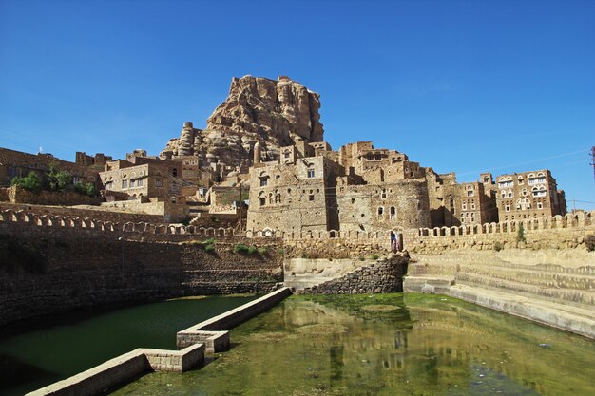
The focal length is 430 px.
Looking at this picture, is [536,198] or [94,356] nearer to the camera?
[94,356]

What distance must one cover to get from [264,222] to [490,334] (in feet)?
96.4

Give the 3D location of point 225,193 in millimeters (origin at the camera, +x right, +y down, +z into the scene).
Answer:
(-8237, -545, 49031)

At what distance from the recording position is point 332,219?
42031 mm

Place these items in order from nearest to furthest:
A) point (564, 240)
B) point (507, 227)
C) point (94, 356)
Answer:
point (94, 356)
point (564, 240)
point (507, 227)

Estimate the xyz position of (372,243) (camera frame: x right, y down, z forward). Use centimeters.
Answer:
(561, 343, 3209)

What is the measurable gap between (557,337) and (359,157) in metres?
41.3

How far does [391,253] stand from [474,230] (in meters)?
5.87

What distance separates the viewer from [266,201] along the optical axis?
142 ft

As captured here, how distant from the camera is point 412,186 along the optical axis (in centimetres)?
3997

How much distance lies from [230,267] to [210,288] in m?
2.13

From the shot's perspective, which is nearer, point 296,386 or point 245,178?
point 296,386

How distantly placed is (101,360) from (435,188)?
136 ft

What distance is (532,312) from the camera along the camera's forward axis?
1669 centimetres

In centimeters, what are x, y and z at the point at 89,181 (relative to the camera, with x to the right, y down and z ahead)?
(-2306, -179, 4744)

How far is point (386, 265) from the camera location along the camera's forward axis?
2823 centimetres

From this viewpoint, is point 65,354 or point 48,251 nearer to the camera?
point 65,354

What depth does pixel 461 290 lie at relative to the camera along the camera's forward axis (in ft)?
77.2

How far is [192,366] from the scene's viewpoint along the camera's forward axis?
12312 mm

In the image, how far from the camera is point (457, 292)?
2388 centimetres

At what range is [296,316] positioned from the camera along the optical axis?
20625mm

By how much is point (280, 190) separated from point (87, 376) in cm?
3341

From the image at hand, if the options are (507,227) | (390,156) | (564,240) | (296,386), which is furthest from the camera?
(390,156)
